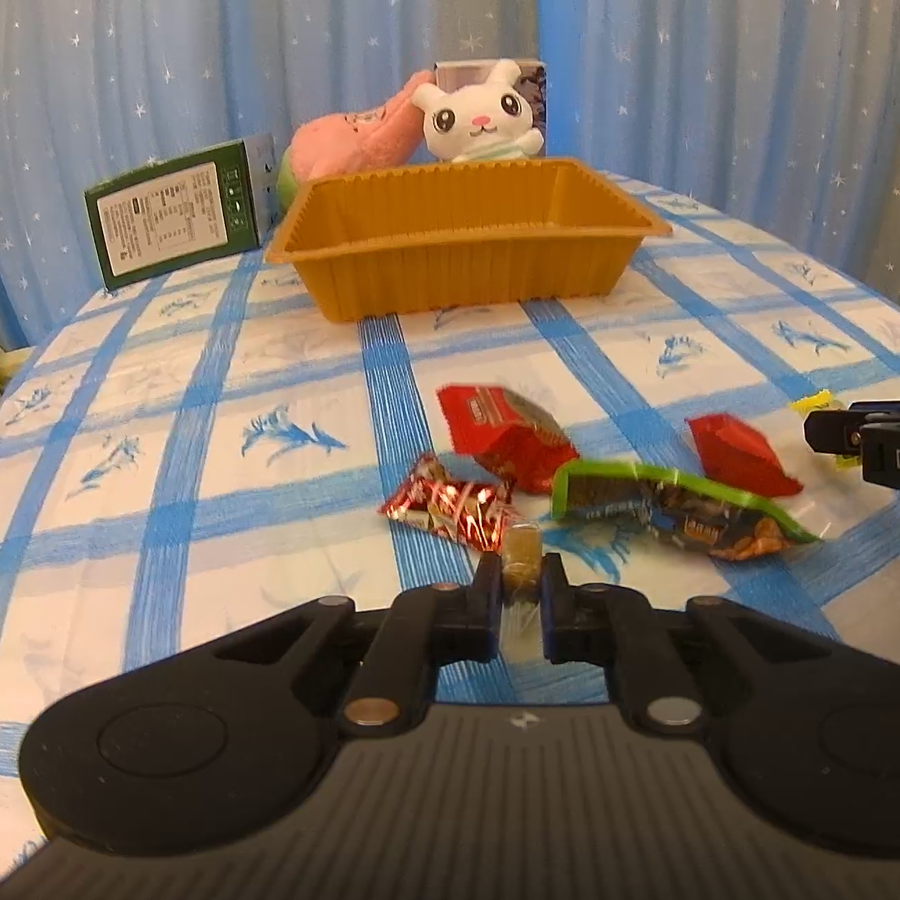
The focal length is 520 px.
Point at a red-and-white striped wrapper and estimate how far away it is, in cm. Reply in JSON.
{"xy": [458, 509], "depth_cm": 19.5}
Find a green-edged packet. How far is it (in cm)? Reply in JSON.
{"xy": [675, 509], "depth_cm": 18.2}
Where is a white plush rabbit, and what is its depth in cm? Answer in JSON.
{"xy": [478, 114], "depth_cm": 47.6}
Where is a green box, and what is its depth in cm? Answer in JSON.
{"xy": [174, 212], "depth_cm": 42.3}
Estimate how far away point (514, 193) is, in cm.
46.8
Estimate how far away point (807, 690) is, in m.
0.058
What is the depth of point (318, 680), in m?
0.071
